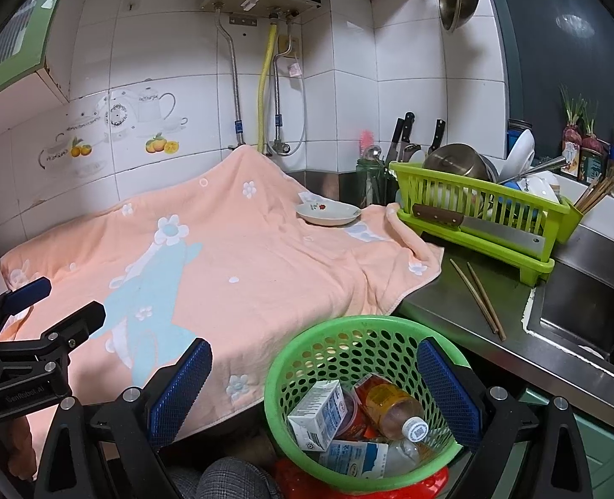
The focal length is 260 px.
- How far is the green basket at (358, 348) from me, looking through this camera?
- ~0.404 m
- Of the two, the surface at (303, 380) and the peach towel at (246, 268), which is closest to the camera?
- the surface at (303, 380)
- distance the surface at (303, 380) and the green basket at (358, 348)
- ~0.107 m
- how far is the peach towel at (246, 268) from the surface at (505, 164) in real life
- ~0.588 m
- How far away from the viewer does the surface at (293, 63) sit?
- ~0.744 m
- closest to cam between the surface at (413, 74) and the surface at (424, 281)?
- the surface at (424, 281)
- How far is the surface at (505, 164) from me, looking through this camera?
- ~0.416 m
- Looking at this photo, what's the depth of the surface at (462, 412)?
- ~0.061 m
